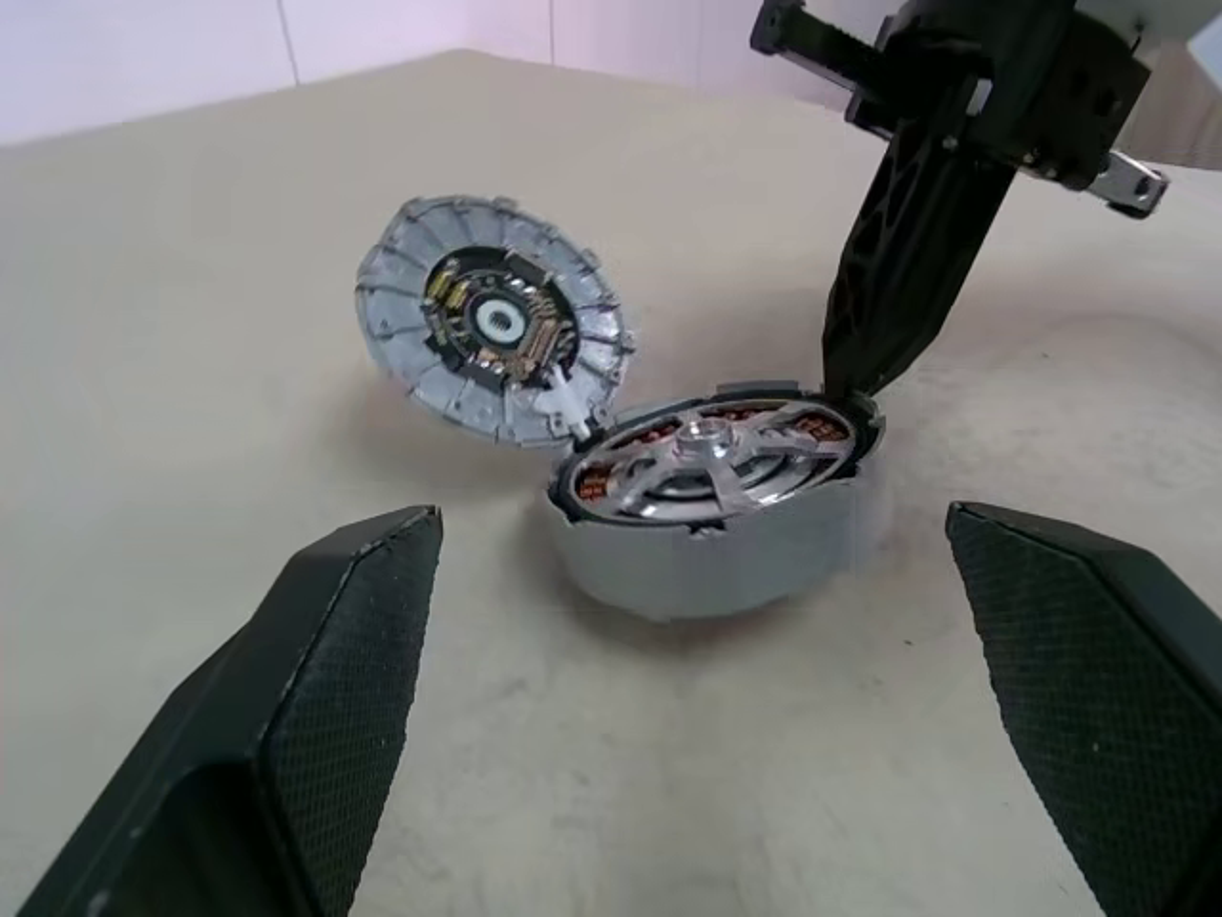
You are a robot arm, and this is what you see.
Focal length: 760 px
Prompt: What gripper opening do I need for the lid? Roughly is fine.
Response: About 8 centimetres, judging by the image.

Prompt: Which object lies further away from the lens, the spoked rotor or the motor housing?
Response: Looks like the spoked rotor.

